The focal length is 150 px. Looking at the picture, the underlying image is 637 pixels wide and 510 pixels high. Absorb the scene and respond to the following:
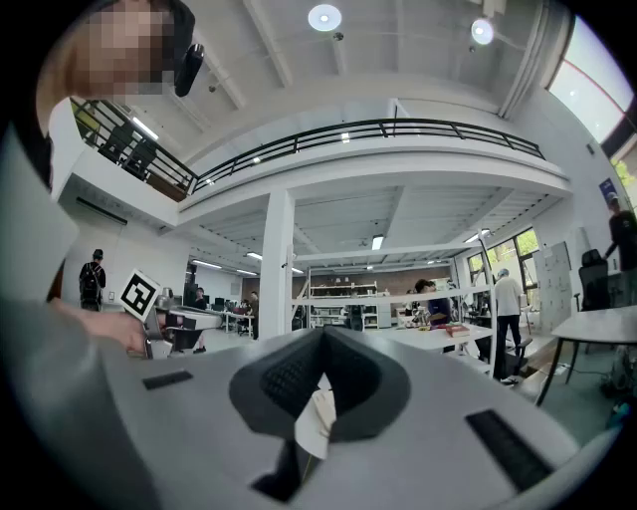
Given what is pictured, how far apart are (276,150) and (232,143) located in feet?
6.831

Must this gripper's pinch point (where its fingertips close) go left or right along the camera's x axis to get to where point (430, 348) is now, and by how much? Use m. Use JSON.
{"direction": "right", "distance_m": 0.866}

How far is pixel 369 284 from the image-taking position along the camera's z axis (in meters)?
5.594

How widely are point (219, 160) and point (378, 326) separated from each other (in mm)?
7939

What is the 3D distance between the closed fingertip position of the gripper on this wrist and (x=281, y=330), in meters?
1.370

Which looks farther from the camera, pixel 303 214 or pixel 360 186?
pixel 303 214

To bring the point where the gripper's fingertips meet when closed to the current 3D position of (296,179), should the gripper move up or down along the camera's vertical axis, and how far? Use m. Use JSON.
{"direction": "up", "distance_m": 0.896}

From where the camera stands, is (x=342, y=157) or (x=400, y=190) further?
(x=400, y=190)

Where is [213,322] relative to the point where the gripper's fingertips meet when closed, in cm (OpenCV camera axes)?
(-20.6, 7.9, 12.7)

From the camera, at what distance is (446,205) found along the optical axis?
2.218 meters

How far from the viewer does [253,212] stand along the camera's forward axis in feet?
7.991

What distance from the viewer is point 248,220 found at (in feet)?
8.836

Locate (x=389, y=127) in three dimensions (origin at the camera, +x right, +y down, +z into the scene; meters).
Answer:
(1.001, -1.954, 1.797)

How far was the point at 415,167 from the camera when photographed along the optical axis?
51.37 inches

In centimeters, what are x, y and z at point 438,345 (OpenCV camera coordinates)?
(93.7, 75.6, 94.4)

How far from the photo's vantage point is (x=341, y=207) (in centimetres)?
243.6

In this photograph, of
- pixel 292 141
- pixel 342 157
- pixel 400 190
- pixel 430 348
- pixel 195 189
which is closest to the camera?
pixel 430 348

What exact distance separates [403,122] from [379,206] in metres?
1.474

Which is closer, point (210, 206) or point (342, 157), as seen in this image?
point (342, 157)

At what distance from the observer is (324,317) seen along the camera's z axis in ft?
18.808

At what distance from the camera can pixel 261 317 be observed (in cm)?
127.1

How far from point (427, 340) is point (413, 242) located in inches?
131.01

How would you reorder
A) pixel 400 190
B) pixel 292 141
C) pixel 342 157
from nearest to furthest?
pixel 342 157, pixel 400 190, pixel 292 141

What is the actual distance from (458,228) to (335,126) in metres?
3.598

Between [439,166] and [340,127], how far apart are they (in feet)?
5.276

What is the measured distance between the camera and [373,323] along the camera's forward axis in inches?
219.69

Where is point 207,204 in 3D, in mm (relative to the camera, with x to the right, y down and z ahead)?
(-1843, -769, 1945)
